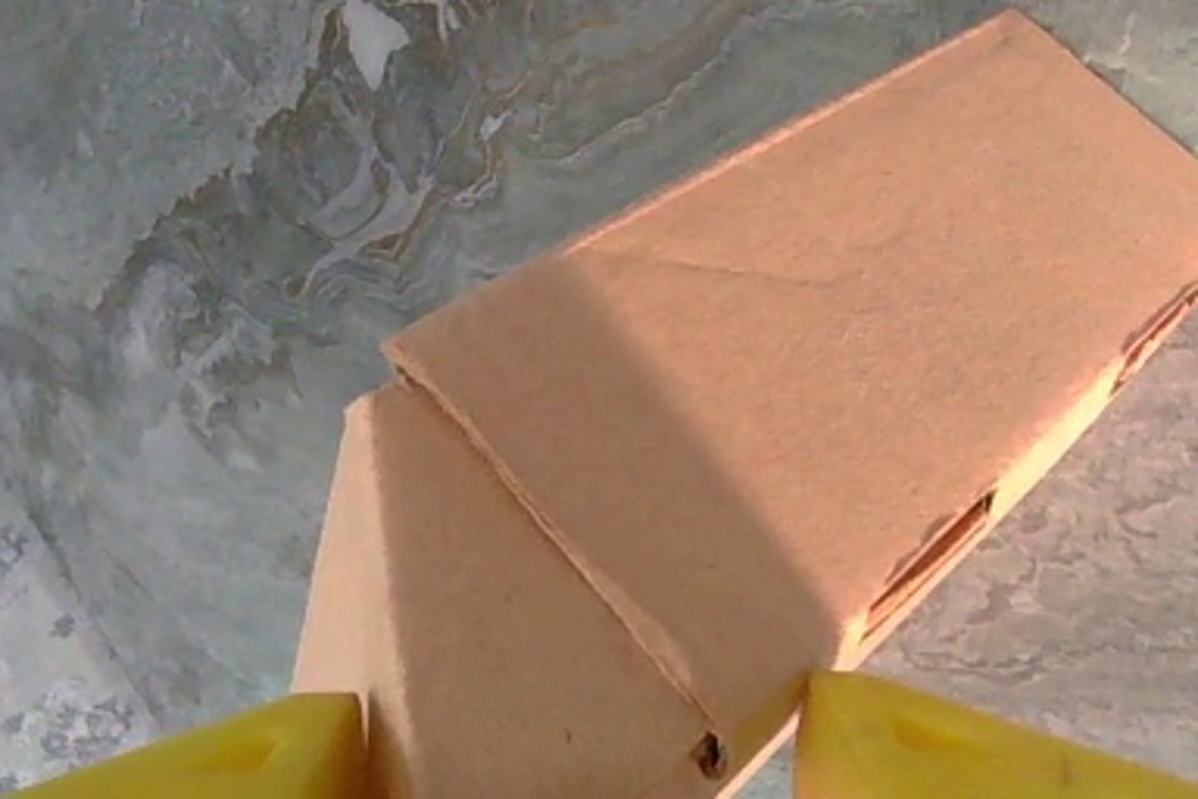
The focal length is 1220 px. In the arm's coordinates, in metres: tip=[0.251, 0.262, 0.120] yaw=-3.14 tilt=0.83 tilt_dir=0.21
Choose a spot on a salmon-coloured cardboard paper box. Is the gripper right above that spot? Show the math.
Salmon-coloured cardboard paper box: at (653, 482)
Going straight down, the gripper lands at: (585, 743)
Error right in the picture: about -0.006 m (measured parallel to the ground, though from here the point appears right of the landing spot)
Error up in the picture: about 0.015 m
Picture right, in the arm's axes = (cos(yaw), sin(yaw)) = (cos(-3.14), sin(-3.14)) = (-1.000, -0.002)
Picture up, in the arm's axes = (-sin(yaw), cos(yaw)) = (0.002, -1.000)
Move = error right * picture right + error up * picture up = -0.006 * (-1.000, -0.002) + 0.015 * (0.002, -1.000) = (0.006, -0.015) m
Target = tip + move = (0.251, 0.262) + (0.006, -0.015) = (0.257, 0.247) m
Distance to move = sqrt(0.006^2 + (-0.015)^2) = 0.016 m
Lined up (within 0.02 m)? 0.016 < 0.02, so yes
